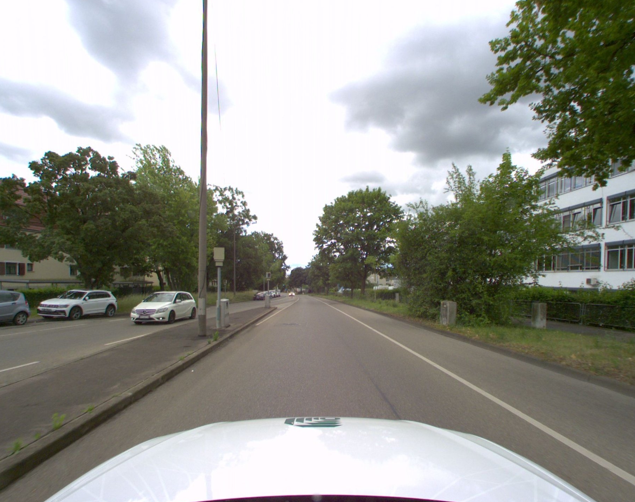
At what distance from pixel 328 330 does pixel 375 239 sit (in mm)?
26959

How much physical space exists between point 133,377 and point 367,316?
15.2m

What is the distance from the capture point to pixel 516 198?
14766mm

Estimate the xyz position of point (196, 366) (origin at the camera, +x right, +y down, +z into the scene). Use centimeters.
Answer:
(-246, 230, 660)

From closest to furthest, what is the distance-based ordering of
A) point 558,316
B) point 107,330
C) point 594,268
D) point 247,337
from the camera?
point 247,337, point 107,330, point 558,316, point 594,268

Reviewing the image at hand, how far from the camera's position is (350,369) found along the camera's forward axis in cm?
632

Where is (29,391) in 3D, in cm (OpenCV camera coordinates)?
(-406, 195, 450)

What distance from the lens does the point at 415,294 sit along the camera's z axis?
52.6 feet

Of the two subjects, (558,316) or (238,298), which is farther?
(238,298)

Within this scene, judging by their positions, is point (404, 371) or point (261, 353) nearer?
point (404, 371)

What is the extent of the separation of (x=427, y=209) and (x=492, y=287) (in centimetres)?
419

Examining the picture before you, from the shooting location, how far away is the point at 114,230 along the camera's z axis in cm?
2315

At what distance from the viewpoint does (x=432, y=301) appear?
15.9 meters

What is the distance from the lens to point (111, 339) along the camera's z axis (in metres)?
10.3

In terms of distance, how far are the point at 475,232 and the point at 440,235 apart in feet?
4.53

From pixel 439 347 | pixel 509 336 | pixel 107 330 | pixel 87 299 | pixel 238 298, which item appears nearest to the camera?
pixel 439 347

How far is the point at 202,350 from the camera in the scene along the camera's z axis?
25.2 feet

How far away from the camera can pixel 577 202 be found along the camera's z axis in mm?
32162

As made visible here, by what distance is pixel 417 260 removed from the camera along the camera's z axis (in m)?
15.2

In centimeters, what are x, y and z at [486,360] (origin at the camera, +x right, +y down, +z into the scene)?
(360, 232, 720)

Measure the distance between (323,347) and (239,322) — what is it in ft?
21.3

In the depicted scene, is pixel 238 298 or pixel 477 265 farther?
pixel 238 298

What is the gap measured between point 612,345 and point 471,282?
20.4 feet
